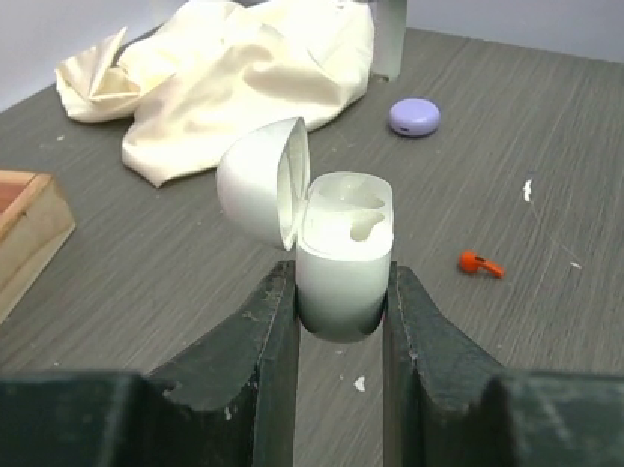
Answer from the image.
Q1. Checking: how far is point x=499, y=126 from point x=53, y=233?
A: 6.0 inches B: 16.0 inches C: 9.8 inches
A1. B

Q2. Checking: how far is point x=283, y=27 from point x=530, y=185?
A: 60.5 inches B: 14.1 inches C: 22.9 inches D: 37.3 inches
A2. B

Q3. Checking: how far is point x=472, y=228 from point x=245, y=268?
A: 4.1 inches B: 2.4 inches C: 7.0 inches D: 1.4 inches
A3. C

Q4. Which lies at the greater depth: point x=245, y=268 or point x=283, y=27?
A: point x=283, y=27 B: point x=245, y=268
A4. A

Q5. I'd like the distance from the camera to point x=472, y=228.
A: 10.5 inches B: 17.8 inches
A5. B

Q6. depth of point x=499, y=126
A: 36.1 inches B: 13.5 inches C: 22.1 inches
A6. C

